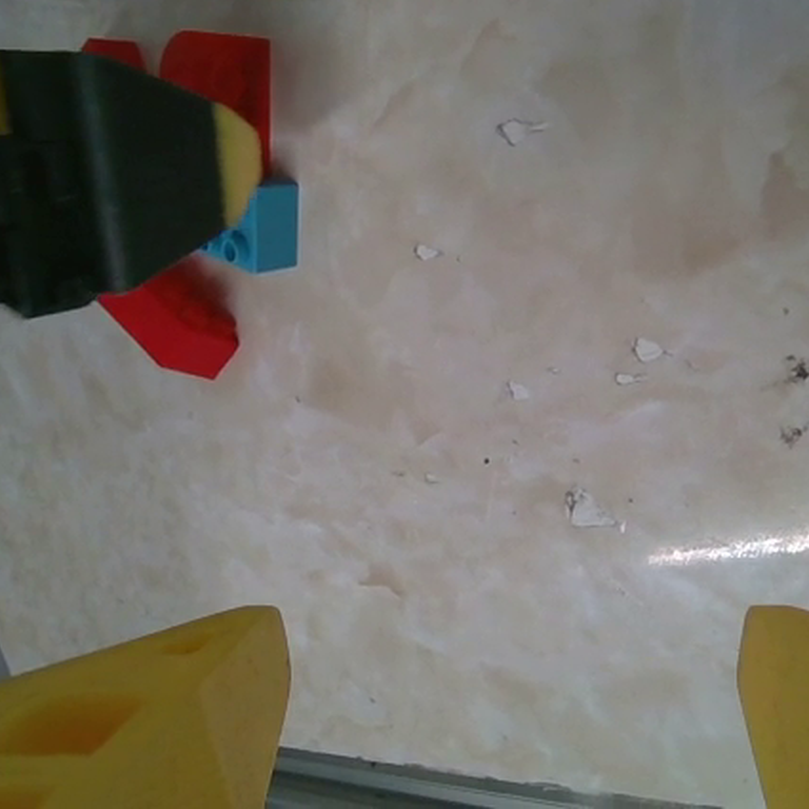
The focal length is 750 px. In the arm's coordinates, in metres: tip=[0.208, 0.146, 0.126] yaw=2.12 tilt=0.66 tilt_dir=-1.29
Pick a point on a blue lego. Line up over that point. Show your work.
Blue lego: at (261, 246)
Spot straight below the gripper: (797, 393)
Gap right in the image ≈ -0.185 m
Gap up in the image ≈ 0.024 m
Image right, in the arm's axes = (cos(yaw), sin(yaw)) = (cos(2.12), sin(2.12)) = (-0.522, 0.853)
Image up, in the arm's axes = (-sin(yaw), cos(yaw)) = (-0.853, -0.522)
Move = gap right * image right + gap up * image up = -0.185 * (-0.522, 0.853) + 0.024 * (-0.853, -0.522) = (0.076, -0.170) m
Goal = tip + move = (0.208, 0.146) + (0.076, -0.170) = (0.284, -0.024) m
Length of the move = sqrt(0.076^2 + (-0.170)^2) = 0.186 m
Already lined up (within 0.02 m)? 0.186 >= 0.02, so no
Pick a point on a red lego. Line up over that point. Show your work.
Red lego: at (176, 315)
Spot straight below the gripper: (797, 393)
Gap right in the image ≈ -0.231 m
Gap up in the image ≈ -0.005 m, ignoring height (the point only appears above the landing spot because of the viewpoint)
Image right, in the arm's axes = (cos(yaw), sin(yaw)) = (cos(2.12), sin(2.12)) = (-0.522, 0.853)
Image up, in the arm's axes = (-sin(yaw), cos(yaw)) = (-0.853, -0.522)
Move = gap right * image right + gap up * image up = -0.231 * (-0.522, 0.853) + (-0.005) * (-0.853, -0.522) = (0.125, -0.194) m
Goal = tip + move = (0.208, 0.146) + (0.125, -0.194) = (0.333, -0.048) m
Length of the move = sqrt(0.125^2 + (-0.194)^2) = 0.231 m
Already lined up (within 0.02 m)? 0.231 >= 0.02, so no
